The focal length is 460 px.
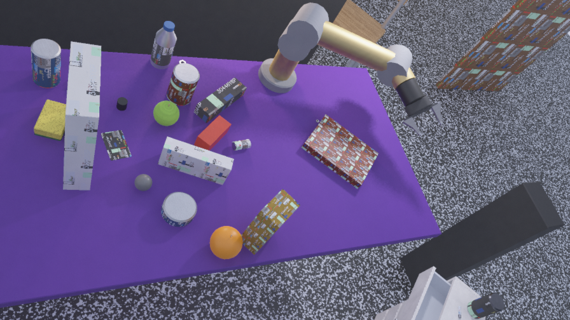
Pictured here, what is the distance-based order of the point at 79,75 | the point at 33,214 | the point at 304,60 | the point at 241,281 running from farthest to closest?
the point at 304,60 > the point at 241,281 > the point at 33,214 > the point at 79,75

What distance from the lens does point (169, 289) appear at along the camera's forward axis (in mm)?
1909

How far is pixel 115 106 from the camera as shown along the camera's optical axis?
1.27 meters

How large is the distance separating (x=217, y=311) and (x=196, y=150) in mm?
988

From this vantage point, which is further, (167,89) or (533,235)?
(533,235)

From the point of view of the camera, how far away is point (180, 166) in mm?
1226

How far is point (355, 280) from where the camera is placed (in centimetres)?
227.9

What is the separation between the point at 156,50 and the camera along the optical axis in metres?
1.35

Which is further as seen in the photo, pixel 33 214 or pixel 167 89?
pixel 167 89

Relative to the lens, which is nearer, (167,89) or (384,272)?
(167,89)

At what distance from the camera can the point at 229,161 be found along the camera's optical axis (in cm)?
122.5

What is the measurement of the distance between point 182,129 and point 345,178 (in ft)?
1.70

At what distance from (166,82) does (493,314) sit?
2.14m

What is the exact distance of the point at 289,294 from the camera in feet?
6.91

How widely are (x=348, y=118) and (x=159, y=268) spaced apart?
838mm

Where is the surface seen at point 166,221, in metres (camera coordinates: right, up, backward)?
(-0.292, -0.152, -1.148)

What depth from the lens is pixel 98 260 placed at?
104.7 cm

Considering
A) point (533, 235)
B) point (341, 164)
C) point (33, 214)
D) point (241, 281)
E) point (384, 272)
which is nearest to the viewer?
point (33, 214)

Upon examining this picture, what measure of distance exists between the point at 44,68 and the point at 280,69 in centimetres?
68.0

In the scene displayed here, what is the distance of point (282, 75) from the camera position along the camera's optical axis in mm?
1514

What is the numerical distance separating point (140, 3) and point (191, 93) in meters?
0.54

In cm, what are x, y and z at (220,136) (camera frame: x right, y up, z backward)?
(-18.3, 6.8, -131.5)

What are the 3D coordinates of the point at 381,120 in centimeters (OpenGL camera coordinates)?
(34.9, 14.4, -167.9)
